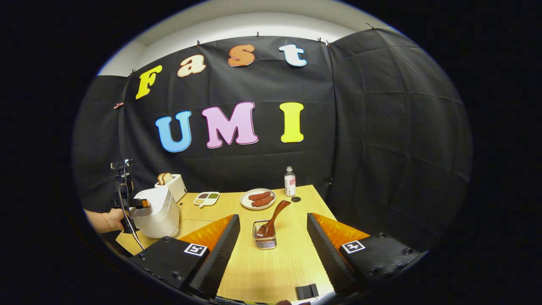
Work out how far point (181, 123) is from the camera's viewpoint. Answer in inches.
30.9 inches
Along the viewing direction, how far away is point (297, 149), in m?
0.928 metres
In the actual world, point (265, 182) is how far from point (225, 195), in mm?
306 millimetres
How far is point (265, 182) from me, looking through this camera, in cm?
96.4 centimetres
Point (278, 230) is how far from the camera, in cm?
47.6 centimetres
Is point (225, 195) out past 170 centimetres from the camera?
No
